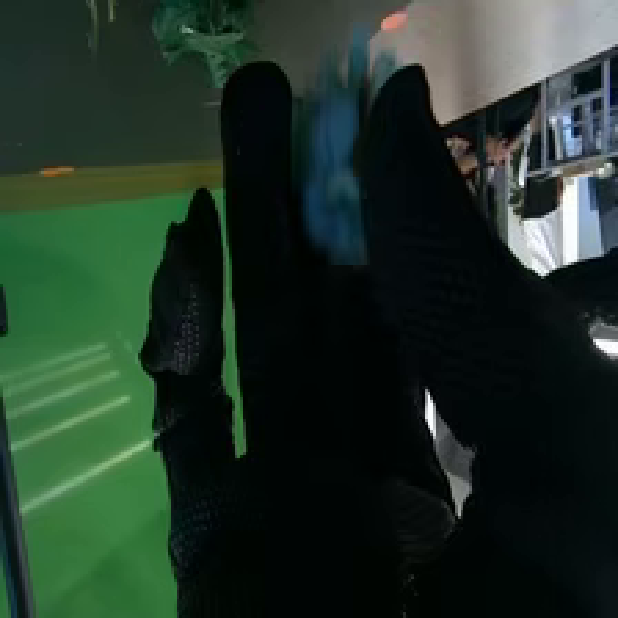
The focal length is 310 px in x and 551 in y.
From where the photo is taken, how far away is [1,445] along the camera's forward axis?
32.8cm
